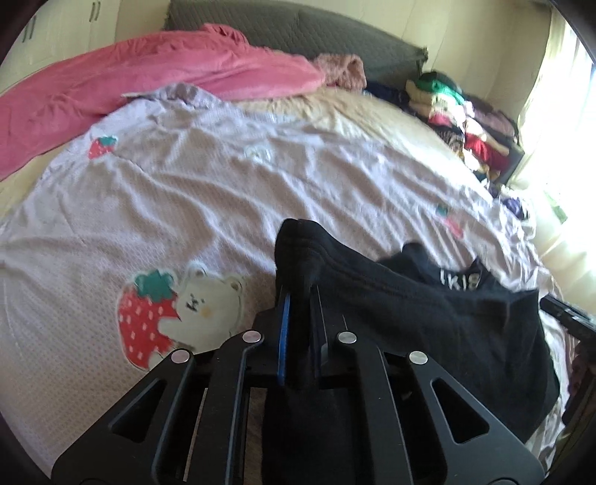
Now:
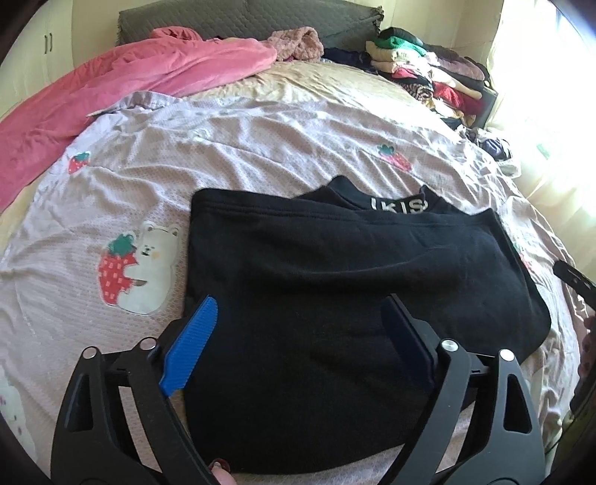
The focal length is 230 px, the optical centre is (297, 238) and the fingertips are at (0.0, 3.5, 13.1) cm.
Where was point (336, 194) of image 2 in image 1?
[417, 265]
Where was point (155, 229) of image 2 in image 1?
[207, 275]
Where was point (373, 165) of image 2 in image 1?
[433, 228]
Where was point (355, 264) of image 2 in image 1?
[445, 362]
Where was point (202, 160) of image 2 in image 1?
[264, 190]
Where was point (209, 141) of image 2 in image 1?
[272, 166]
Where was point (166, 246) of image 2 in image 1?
[223, 303]
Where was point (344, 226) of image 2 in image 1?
[438, 314]
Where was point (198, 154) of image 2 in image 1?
[259, 180]
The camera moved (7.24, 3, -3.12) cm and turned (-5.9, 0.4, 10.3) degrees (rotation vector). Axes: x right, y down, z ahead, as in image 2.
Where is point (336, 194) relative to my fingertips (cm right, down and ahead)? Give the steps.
Same point in image 1: (417, 265)
Lens distortion: too large to triangulate
Depth ≈ 23.1 cm
Right of the camera = (x − centre x) × depth / focal length = (336 − 297) × 23.1 / 230 = 3.9 cm
Down from the camera = (y − centre y) × depth / focal length = (194 − 238) × 23.1 / 230 = -4.4 cm
Offset = (right, down, depth) − fingertips = (3.9, -4.4, 23.1) − (0.0, 3.5, 13.1) = (3.9, -7.9, 10.0) cm
Is that point where the fingertips would close? no
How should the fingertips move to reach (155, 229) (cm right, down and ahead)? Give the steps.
Same point in image 1: (207, 275)
Lens distortion: too large to triangulate
Depth ≈ 18.7 cm
Right of the camera ≈ -13.4 cm
Down from the camera ≈ -0.8 cm
Offset = (right, down, depth) − fingertips = (-13.4, -0.8, 18.7) − (0.0, 3.5, 13.1) = (-13.4, -4.3, 5.6) cm
Is that point where the fingertips would close? no
